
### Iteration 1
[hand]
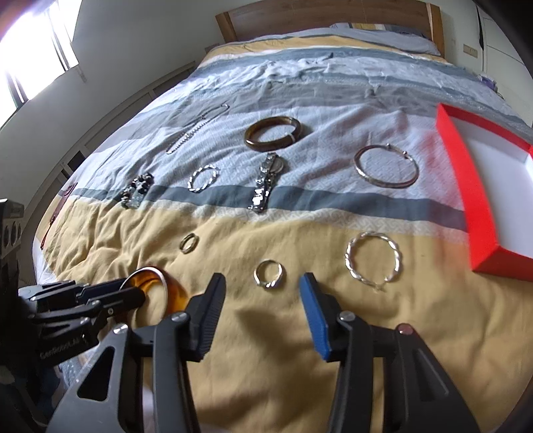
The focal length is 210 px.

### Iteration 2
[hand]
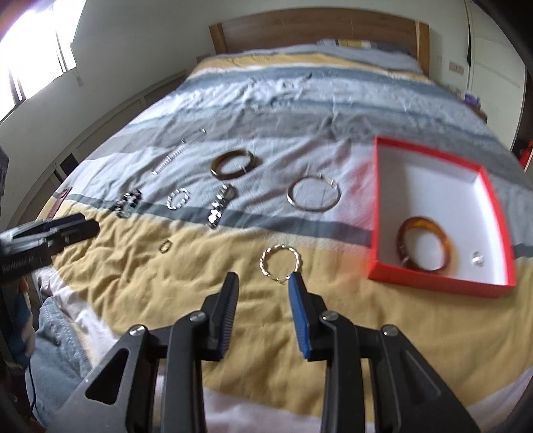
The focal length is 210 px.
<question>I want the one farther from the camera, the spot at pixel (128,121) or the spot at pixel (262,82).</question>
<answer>spot at pixel (128,121)</answer>
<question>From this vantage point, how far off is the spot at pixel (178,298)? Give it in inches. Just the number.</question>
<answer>7.4</answer>
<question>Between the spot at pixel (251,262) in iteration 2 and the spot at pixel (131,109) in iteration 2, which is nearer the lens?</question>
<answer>spot at pixel (251,262) in iteration 2</answer>
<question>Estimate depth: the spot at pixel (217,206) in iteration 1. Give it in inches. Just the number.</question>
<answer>7.4</answer>
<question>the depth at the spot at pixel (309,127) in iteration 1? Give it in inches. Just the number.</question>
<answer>9.2</answer>
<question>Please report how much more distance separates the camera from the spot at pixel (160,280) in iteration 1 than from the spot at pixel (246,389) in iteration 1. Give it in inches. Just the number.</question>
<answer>2.4</answer>
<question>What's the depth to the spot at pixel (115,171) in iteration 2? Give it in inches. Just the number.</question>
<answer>16.7</answer>
